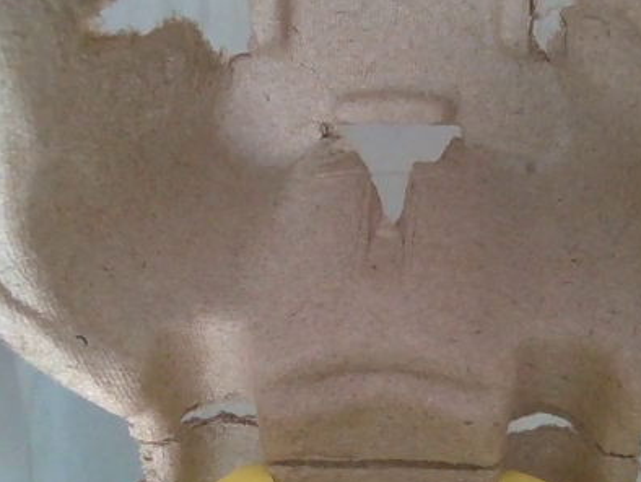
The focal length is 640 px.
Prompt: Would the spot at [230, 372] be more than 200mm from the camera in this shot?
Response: Nope.

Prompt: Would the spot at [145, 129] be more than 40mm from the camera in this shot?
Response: Yep.

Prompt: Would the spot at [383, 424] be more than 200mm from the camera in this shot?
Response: Nope.

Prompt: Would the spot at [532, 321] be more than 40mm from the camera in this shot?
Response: Yep.

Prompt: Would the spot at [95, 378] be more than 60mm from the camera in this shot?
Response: Yep.

